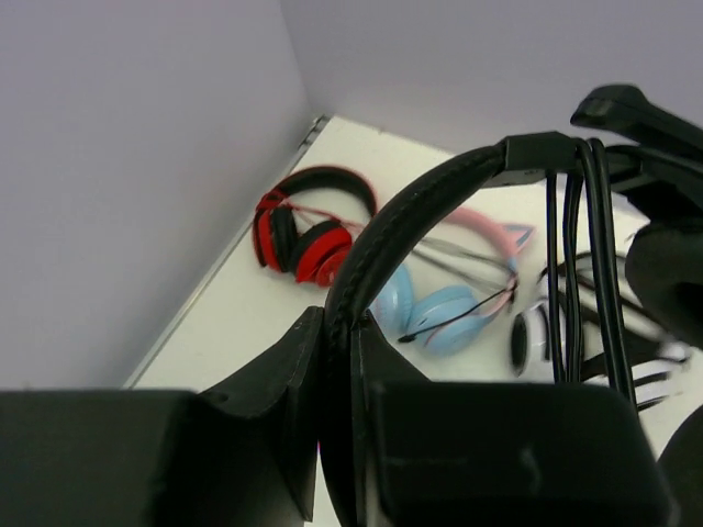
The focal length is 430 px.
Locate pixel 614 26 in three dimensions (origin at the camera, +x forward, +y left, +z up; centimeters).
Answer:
(39.1, -24.0, 22.3)

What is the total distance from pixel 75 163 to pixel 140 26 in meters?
0.147

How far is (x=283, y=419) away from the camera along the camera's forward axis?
65 mm

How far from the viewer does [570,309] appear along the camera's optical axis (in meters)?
0.151

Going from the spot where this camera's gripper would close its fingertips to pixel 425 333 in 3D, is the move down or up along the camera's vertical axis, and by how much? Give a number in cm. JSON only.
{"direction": "down", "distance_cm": 5.1}

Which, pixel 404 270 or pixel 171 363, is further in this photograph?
pixel 171 363

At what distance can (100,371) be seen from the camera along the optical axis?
1.784 feet

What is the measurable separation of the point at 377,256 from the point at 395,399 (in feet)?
0.264

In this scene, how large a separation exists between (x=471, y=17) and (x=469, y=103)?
113mm

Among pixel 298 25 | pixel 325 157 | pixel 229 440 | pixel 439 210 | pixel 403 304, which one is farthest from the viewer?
pixel 325 157

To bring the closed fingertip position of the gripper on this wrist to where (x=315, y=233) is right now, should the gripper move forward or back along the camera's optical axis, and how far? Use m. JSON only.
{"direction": "forward", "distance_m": 0.353}

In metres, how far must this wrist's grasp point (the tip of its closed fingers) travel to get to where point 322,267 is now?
0.354

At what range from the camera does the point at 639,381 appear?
37.9cm

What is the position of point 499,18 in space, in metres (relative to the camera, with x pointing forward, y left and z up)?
(0.438, -0.149, 0.259)

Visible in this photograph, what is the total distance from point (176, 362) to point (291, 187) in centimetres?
27.9

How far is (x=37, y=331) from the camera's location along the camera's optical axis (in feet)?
1.473

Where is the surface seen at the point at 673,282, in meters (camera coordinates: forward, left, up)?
(0.150, -0.113, -0.005)

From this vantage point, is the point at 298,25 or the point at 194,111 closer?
the point at 194,111

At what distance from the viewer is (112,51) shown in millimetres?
399

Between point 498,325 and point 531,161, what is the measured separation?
0.415 m

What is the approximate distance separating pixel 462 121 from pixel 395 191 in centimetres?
13.1

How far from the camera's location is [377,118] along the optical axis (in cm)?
66.1

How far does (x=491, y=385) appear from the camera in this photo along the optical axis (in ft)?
0.116

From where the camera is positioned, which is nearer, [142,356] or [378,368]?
[378,368]

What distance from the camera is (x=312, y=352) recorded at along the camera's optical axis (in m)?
0.104

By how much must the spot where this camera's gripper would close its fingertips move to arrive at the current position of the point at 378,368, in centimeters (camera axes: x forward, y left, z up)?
(-5.9, -1.1, -0.5)

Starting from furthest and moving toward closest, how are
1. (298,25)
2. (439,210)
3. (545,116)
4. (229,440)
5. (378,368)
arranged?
(298,25), (545,116), (439,210), (378,368), (229,440)
